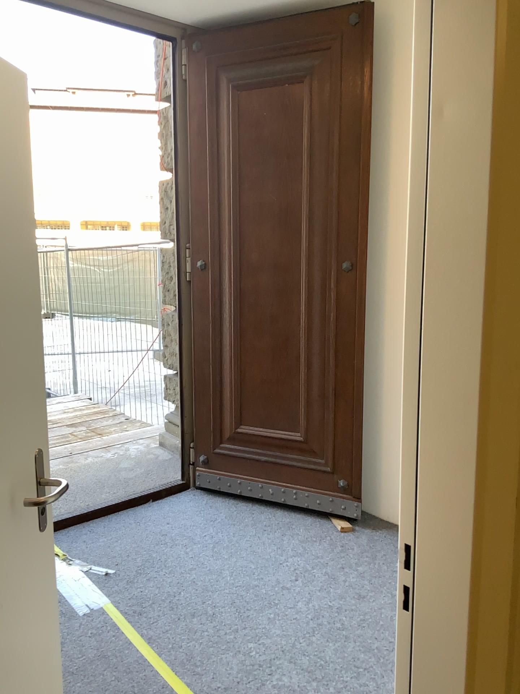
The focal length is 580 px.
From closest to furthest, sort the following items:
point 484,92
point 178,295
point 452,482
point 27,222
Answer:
point 484,92 < point 452,482 < point 27,222 < point 178,295

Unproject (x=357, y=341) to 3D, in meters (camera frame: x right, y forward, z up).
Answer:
(0.56, 3.24, -0.01)

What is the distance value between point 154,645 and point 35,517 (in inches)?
47.1

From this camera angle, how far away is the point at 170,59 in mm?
3510

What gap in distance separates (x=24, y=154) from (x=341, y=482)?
104 inches

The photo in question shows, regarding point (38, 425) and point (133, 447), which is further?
point (133, 447)

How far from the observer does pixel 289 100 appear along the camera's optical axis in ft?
10.6

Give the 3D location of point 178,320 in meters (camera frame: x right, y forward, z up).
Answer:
(-0.53, 3.78, 0.13)

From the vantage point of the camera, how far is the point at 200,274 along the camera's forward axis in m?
3.64

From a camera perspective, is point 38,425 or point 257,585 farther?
point 257,585

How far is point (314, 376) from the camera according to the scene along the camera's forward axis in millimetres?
3352

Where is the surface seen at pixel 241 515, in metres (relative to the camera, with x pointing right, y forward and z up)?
(-0.11, 3.50, -1.07)

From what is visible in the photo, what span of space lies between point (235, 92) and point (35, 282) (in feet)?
7.99

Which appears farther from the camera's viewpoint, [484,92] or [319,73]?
[319,73]

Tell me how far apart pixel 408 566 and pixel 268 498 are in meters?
2.68

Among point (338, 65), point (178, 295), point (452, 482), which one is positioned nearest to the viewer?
point (452, 482)

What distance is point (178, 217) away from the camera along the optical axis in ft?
11.9

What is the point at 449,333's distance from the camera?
91cm

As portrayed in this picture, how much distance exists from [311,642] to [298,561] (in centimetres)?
63

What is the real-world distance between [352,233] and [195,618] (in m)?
2.06

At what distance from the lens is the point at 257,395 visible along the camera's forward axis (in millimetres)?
3564

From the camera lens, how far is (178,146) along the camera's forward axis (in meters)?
3.57

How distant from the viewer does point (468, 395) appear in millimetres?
894
